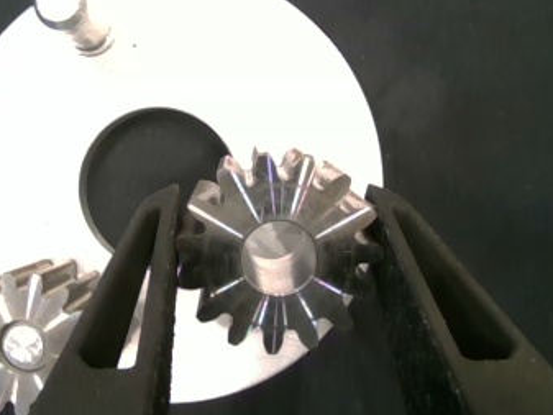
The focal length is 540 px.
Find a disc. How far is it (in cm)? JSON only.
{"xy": [217, 54], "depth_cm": 15.9}
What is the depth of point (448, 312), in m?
0.09
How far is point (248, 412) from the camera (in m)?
0.18
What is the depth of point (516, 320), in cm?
17.0
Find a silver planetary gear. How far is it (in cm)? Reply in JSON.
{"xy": [273, 243], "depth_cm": 10.5}
